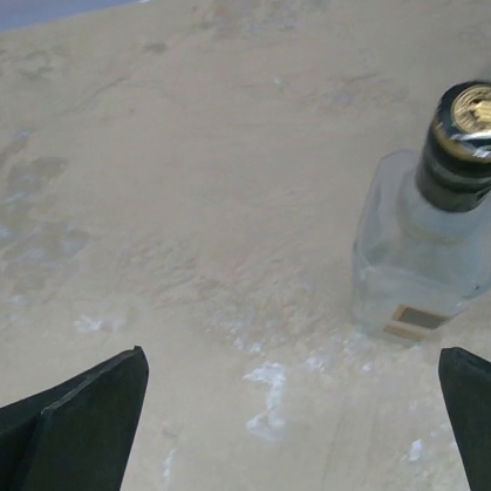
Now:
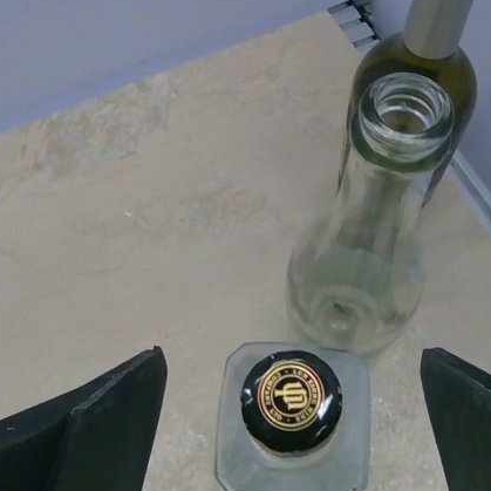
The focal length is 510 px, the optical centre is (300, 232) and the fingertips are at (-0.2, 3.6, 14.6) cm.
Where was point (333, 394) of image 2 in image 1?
out of view
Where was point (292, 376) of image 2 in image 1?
[487, 96]
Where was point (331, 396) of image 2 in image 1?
out of view
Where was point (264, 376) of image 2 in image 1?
[459, 95]
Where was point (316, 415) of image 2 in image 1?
out of view
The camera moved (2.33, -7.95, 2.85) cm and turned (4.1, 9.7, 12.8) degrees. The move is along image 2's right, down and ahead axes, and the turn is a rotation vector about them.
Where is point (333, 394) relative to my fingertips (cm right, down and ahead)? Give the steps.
Same point in image 1: out of view, so can't triangulate
Depth by eye ~ 14.0 cm
Right of the camera = (x - centre x) * depth / focal length = (333 - 300) * 14.0 / 510 = 0.9 cm
Down from the camera = (y - centre y) * depth / focal length = (394 - 232) * 14.0 / 510 = 4.4 cm
Offset = (right, down, depth) - fingertips = (0.9, 4.4, 14.0) - (-0.2, 3.6, 14.6) = (1.1, 0.8, -0.6) cm
Between the fingers? yes
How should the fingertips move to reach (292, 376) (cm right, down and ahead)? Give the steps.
Same point in image 1: (487, 96)
Lens distortion: small
With the camera's turn undone = (487, 96) rotated by (-4.1, -9.7, -12.8) degrees = (364, 113)
Shift in y = 113 - 376 = -263 px
Pixels from centre = 113 - 232 = -119 px
Depth = (focal length * move down - pixels from centre * move ahead) / shift = (510 * (-7.95) - (-119) * 2.85) / (-263) = (-4054.5 - (-339.15)) / (-263) = -3715.35 / (-263) = 14.1 cm
Right of the camera = (x - centre x) * depth / focal length = (292 - 300) * 14.1 / 510 = -0.2 cm
Down from the camera = (y - centre y) * depth / focal length = (376 - 232) * 14.1 / 510 = 4.0 cm
Offset = (right, down, depth) - fingertips = (-0.2, 4.0, 14.1) - (-0.2, 3.6, 14.6) = (0.0, 0.4, -0.5) cm
Between the fingers? yes
